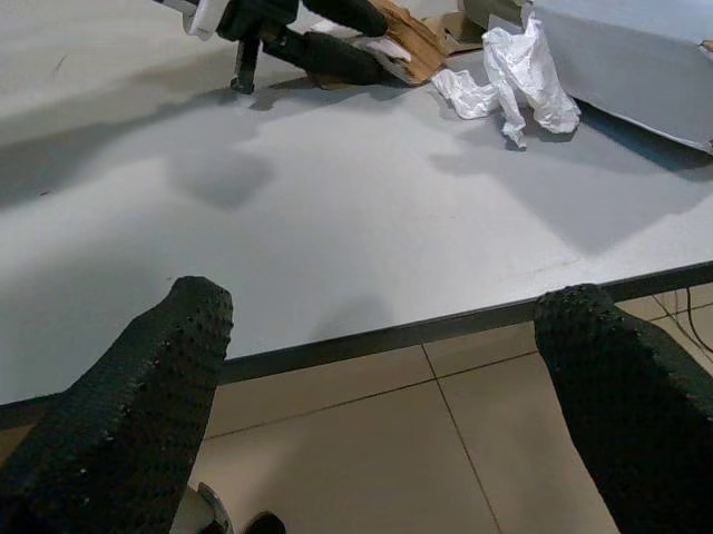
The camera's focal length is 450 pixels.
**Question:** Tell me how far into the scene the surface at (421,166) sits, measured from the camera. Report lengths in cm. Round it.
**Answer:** 22 centimetres.

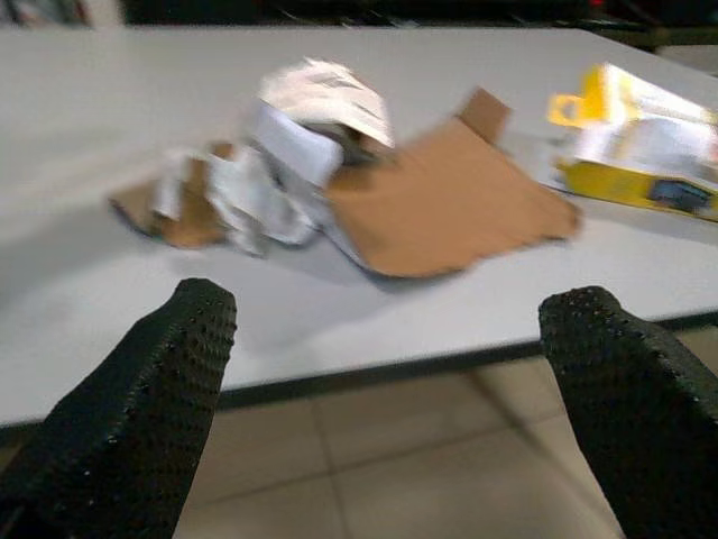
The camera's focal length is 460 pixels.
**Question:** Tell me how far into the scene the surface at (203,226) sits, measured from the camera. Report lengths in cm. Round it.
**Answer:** 26 centimetres.

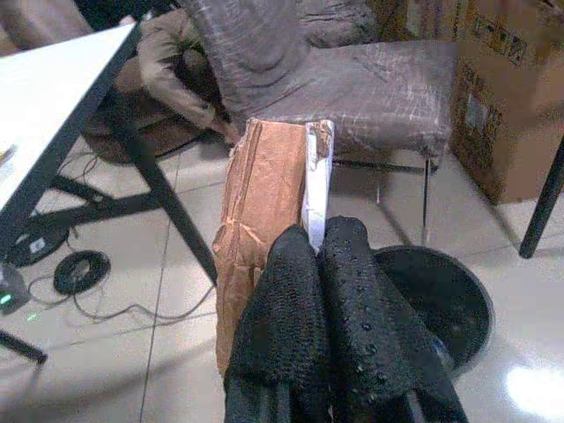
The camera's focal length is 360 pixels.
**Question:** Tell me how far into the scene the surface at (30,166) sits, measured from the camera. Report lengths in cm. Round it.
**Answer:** 24 centimetres.

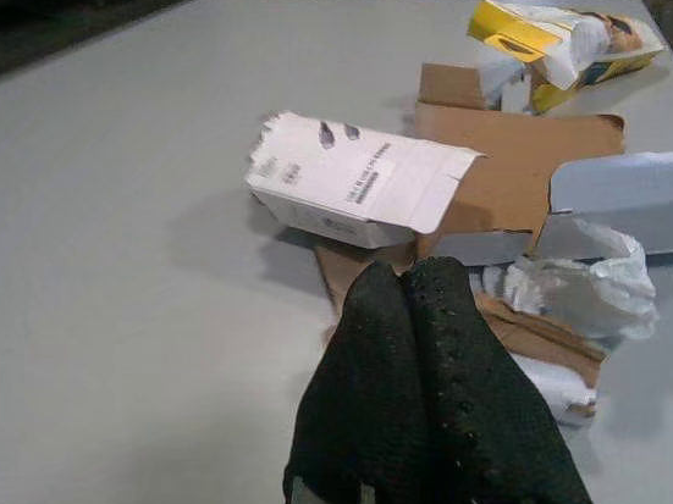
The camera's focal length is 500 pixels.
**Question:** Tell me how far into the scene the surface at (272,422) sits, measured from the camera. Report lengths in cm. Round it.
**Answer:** 19 centimetres.

